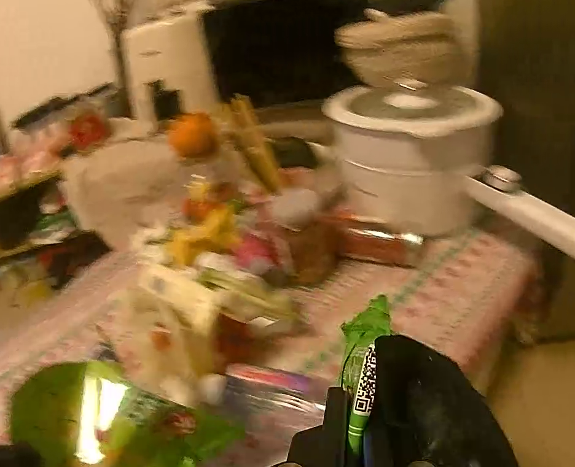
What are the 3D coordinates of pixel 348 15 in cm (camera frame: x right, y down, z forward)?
(9.2, -41.8, 62.6)

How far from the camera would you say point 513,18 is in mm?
585

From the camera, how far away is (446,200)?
1.506 feet

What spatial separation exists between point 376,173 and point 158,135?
609mm

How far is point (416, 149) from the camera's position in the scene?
0.42 metres

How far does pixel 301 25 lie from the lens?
65.0cm

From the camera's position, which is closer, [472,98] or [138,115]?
[472,98]

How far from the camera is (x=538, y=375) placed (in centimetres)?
58.5

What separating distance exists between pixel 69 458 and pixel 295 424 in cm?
19.2

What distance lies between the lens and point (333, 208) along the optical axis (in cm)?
59.4

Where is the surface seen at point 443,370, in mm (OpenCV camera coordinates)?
(40, 35, 87)

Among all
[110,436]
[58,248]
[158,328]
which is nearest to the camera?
[110,436]

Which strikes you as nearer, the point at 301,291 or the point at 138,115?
the point at 301,291

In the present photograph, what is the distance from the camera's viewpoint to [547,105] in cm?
51.3

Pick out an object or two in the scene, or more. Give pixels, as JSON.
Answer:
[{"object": "darker green snack bag", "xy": [365, 361]}]

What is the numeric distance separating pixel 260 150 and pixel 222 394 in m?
0.33

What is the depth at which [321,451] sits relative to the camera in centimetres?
7.6

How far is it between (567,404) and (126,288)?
0.82 meters
